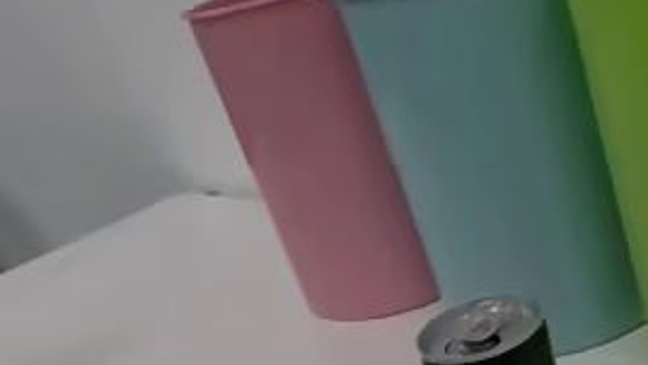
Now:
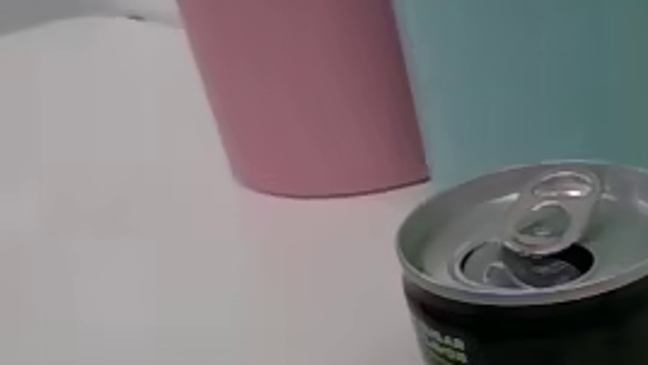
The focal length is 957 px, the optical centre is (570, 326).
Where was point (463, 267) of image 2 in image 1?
[446, 350]
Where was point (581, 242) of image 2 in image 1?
[496, 332]
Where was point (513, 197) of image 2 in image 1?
[466, 316]
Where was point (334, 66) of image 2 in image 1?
[372, 233]
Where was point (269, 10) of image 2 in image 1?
[327, 205]
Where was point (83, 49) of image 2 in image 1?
[178, 225]
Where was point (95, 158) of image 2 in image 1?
[211, 309]
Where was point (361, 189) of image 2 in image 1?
[398, 310]
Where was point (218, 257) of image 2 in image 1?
out of view
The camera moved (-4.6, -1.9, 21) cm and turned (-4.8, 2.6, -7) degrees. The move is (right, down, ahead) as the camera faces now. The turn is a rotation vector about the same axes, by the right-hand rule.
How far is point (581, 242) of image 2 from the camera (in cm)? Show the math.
In image 1: (496, 332)
Lens distortion: small
Corrected for the turn = (496, 332) rotated by (4.8, -2.6, 7) degrees = (457, 240)
Disparity in x = 457 - 581 = -124 px
Pixels from centre = 457 - 570 = -113 px
Depth = (focal length * move right - pixels from centre * move ahead) / disparity = (957 * (-4.6) - (-113) * 21) / (-124) = (-4402.2 - (-2373)) / (-124) = -2029.2 / (-124) = 16.4 cm
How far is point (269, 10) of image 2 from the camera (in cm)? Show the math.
In image 1: (327, 205)
Lens distortion: small
Corrected for the turn = (327, 205) rotated by (4.8, -2.6, 7) degrees = (298, 88)
Disparity in y = 88 - 10 = 78 px
Pixels from centre = 88 - 326 = -238 px
Depth = (focal length * move down - pixels from centre * move ahead) / disparity = (957 * (-1.9) - (-238) * 21) / 78 = (-1818.3 - (-4998)) / 78 = 3179.7 / 78 = 40.8 cm
